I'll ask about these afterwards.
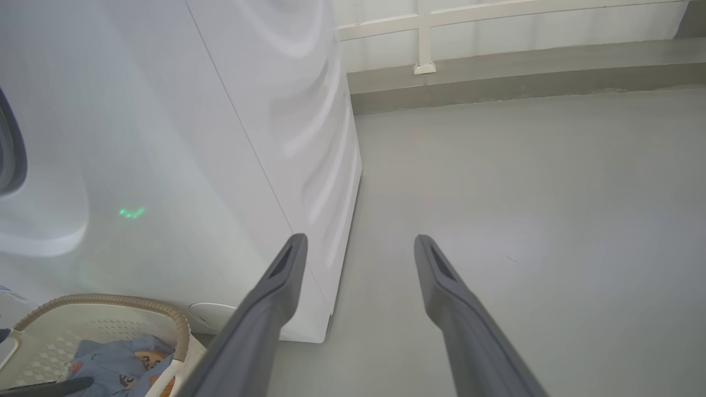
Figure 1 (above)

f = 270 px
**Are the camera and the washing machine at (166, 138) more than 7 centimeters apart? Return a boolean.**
true

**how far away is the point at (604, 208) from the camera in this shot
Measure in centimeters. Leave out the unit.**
49.3

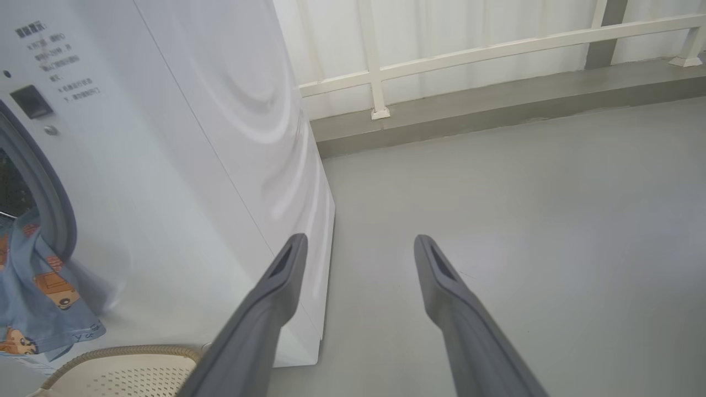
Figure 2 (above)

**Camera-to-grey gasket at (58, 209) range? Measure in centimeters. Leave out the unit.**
26.3

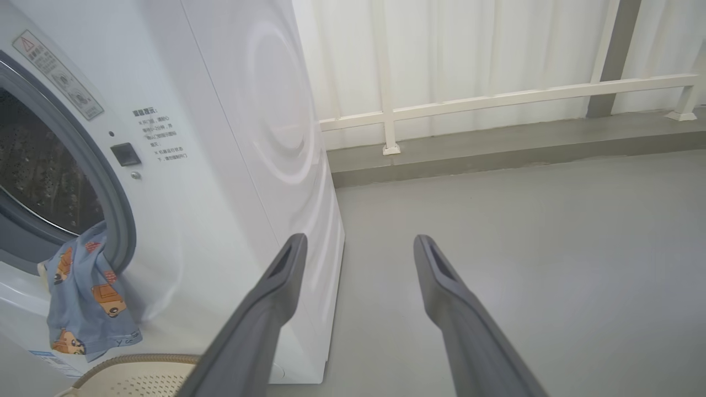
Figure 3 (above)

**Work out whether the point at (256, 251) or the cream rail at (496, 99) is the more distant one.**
cream rail at (496, 99)

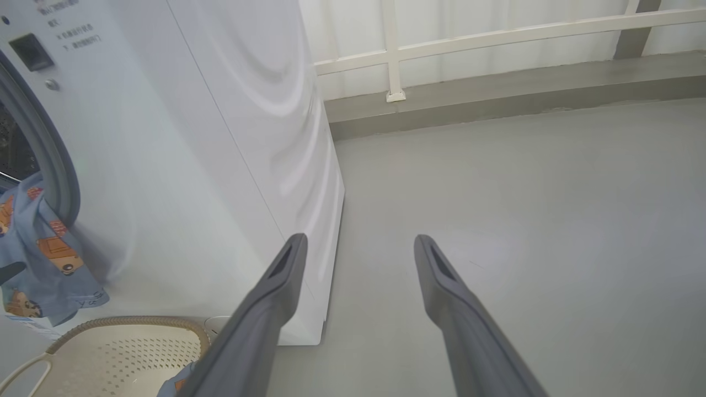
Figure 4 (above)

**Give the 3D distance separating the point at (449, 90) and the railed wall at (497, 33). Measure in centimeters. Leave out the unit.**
23.1

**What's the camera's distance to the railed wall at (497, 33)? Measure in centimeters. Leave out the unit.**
92.0

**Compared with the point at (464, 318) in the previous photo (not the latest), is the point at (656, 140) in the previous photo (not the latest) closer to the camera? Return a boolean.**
false

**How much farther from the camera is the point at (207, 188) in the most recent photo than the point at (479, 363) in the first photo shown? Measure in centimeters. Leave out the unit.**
17.1

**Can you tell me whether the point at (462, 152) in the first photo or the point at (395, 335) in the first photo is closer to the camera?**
point at (395, 335) in the first photo

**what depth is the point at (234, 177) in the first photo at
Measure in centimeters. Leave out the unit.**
19.6

